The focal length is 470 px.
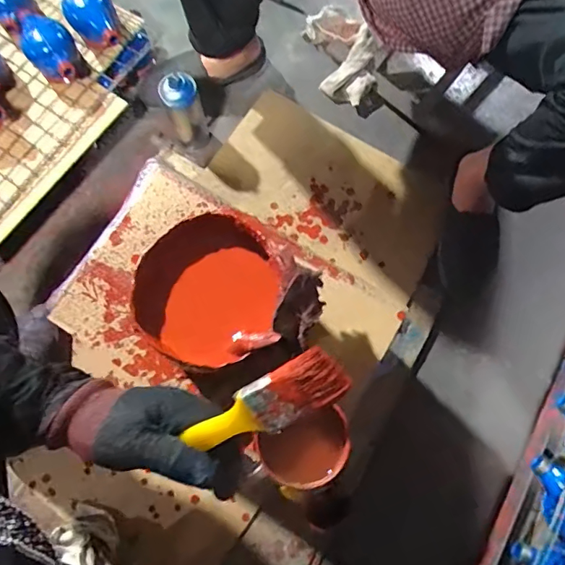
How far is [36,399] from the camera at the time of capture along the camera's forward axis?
335 millimetres

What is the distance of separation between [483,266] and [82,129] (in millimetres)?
756

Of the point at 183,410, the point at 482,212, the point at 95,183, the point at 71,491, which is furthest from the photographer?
the point at 95,183

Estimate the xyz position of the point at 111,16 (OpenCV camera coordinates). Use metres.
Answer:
(-0.314, -0.490, 0.828)

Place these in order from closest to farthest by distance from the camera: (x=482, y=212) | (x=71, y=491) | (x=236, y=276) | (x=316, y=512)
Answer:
(x=236, y=276) < (x=316, y=512) < (x=71, y=491) < (x=482, y=212)

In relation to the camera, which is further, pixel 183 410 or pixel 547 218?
pixel 547 218

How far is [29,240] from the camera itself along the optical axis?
0.865 m

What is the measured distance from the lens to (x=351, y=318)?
590 millimetres

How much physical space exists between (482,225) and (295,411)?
0.675 metres

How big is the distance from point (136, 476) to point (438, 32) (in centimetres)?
81.0

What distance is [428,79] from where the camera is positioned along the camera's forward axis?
94.3 centimetres

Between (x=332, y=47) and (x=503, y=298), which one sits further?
(x=332, y=47)

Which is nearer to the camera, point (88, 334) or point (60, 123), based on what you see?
point (88, 334)

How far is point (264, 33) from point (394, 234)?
22.83 inches

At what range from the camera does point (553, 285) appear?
84.6cm

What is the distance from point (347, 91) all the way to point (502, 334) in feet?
1.805

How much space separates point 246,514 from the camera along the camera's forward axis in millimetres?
745

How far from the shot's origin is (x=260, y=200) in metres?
0.870

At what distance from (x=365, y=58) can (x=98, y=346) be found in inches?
29.15

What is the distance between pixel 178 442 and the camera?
1.110ft

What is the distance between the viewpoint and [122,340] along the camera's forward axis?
1.913 feet

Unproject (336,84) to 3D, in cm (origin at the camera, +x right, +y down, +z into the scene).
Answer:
(10.9, -40.3, 93.5)

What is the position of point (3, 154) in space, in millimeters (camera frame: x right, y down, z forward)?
(-489, -225, 792)
